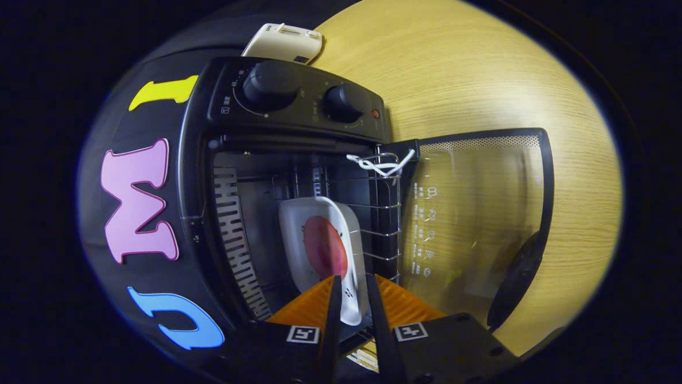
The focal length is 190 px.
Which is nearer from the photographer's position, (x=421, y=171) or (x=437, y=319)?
(x=437, y=319)

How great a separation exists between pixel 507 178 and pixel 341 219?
0.495 feet

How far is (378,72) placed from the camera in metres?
0.20

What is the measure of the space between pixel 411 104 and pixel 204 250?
0.760 feet

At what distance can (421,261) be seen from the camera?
7.27 inches

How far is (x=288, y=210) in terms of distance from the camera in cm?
20.8

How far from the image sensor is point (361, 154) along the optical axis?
0.17 meters

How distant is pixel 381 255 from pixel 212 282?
0.15 meters

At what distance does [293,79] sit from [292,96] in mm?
15

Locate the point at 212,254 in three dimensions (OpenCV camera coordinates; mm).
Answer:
(-71, 37, 79)

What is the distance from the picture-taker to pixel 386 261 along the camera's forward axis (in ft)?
0.55

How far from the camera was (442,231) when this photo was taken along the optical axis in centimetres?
16.6

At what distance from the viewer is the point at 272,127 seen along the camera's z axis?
0.330 feet

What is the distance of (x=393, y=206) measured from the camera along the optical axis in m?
0.16

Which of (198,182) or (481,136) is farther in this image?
(481,136)

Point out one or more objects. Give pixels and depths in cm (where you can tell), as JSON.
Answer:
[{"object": "door", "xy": [480, 219], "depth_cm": 13.7}, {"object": "open toaster oven", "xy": [291, 179]}]

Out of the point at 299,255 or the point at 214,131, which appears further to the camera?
the point at 299,255

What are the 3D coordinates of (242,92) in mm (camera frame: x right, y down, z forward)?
(-59, -68, 84)
